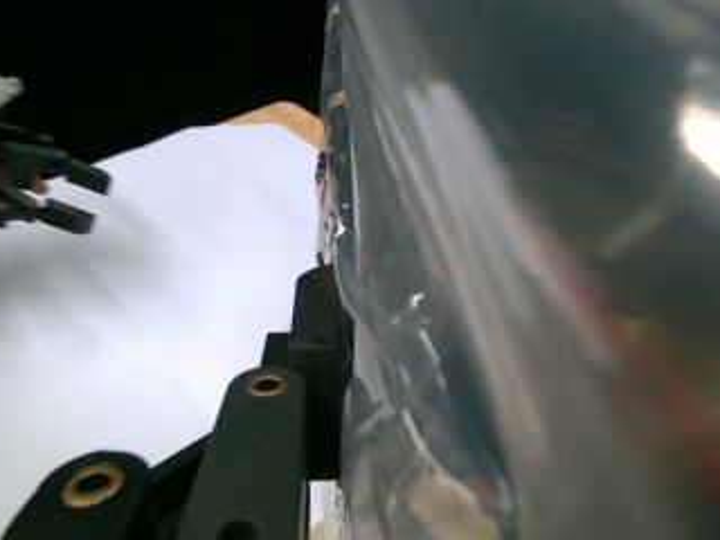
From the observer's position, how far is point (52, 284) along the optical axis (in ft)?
1.535

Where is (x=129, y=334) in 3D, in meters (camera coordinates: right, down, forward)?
(-0.211, 0.059, 0.435)

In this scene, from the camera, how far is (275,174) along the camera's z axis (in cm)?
62.5

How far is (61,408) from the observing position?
1.250 feet

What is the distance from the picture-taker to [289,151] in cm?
66.6

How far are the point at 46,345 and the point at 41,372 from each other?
2.8 cm

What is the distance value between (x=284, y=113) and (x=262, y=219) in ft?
0.841

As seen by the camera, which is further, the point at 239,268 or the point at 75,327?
the point at 239,268

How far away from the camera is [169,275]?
1.599 feet

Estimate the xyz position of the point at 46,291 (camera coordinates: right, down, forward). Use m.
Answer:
(-0.308, 0.021, 0.461)

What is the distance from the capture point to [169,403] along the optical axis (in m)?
0.392

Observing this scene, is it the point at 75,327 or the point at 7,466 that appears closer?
the point at 7,466

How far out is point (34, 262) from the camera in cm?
48.7

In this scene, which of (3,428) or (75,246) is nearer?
(3,428)

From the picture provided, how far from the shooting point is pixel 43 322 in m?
0.436

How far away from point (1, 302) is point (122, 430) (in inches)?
7.86

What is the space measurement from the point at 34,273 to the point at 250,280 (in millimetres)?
220

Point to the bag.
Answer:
(577, 282)
